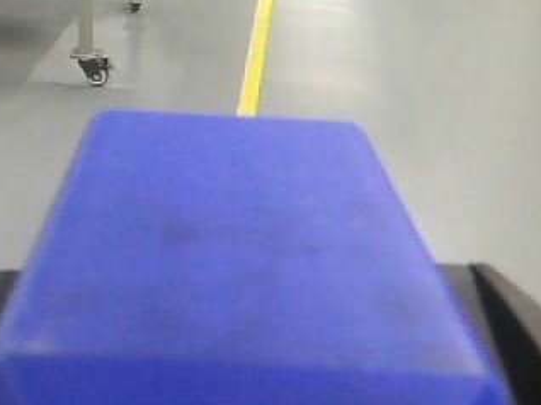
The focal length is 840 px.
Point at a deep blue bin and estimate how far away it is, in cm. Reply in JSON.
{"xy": [235, 344], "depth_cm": 7.2}
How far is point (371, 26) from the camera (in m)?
3.094
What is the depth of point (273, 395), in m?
0.068
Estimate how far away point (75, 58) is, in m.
2.611
